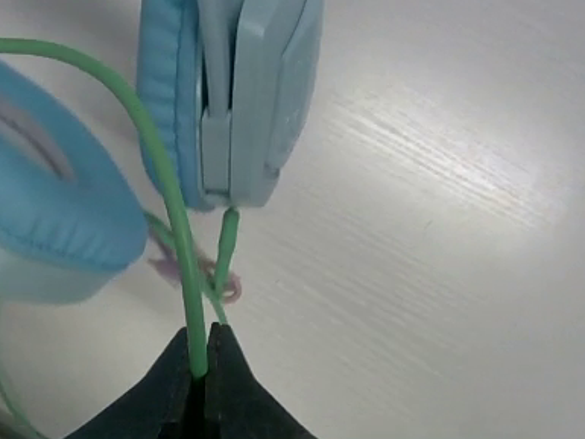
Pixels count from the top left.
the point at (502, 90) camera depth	15 in.
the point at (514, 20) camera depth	15 in.
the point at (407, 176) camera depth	15 in.
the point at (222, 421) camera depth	3 in.
